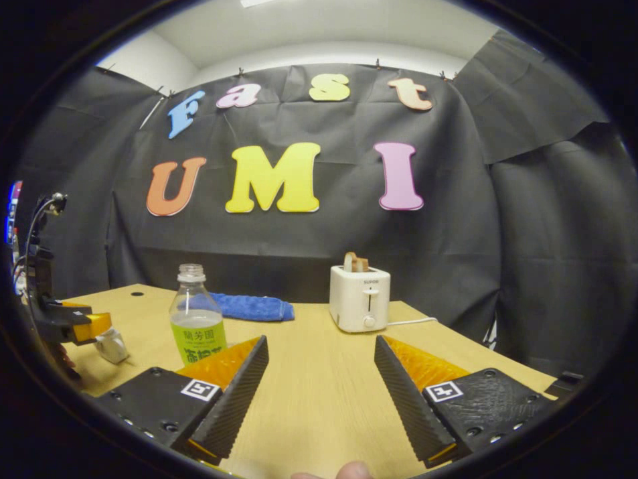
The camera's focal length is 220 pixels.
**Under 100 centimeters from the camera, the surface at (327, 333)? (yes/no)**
yes

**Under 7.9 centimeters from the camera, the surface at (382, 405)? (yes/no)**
no

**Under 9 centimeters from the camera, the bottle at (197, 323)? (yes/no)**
no

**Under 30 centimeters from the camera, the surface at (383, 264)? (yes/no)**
no

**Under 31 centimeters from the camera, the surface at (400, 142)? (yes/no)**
no

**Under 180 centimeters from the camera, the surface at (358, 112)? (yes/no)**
yes

